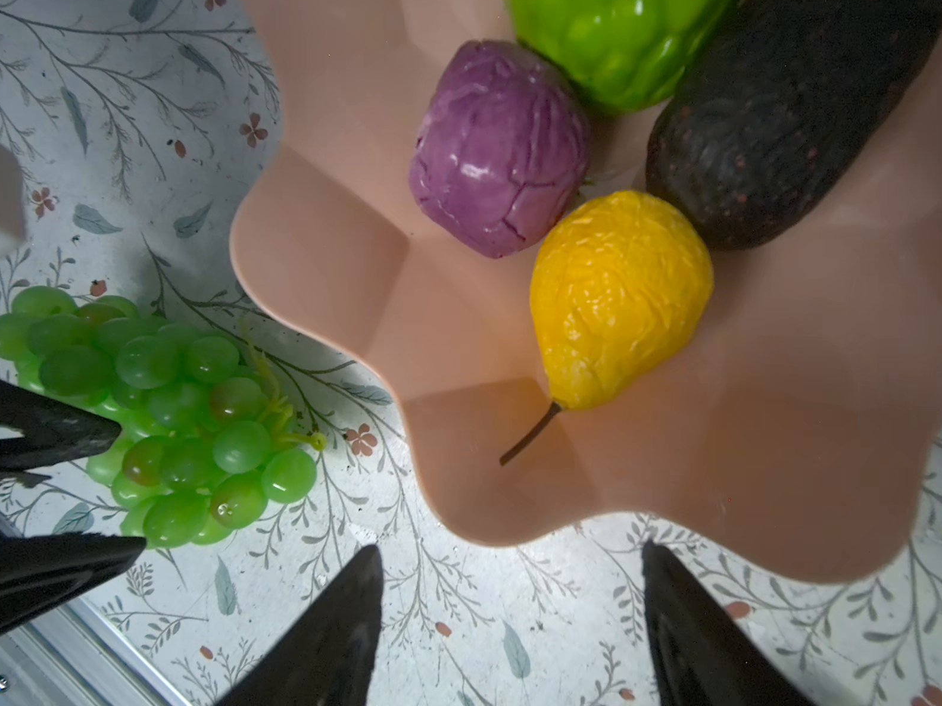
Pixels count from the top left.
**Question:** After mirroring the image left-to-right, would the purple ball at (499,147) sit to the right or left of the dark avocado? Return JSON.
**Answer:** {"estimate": "right"}

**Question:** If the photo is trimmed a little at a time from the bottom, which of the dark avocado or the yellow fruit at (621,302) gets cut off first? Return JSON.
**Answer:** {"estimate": "the yellow fruit"}

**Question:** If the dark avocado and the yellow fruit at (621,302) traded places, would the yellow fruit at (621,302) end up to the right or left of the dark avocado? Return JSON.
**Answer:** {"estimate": "right"}

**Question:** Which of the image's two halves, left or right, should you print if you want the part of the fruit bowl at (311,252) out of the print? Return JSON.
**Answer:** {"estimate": "right"}

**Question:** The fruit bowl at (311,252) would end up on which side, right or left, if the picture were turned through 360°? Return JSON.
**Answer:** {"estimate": "left"}

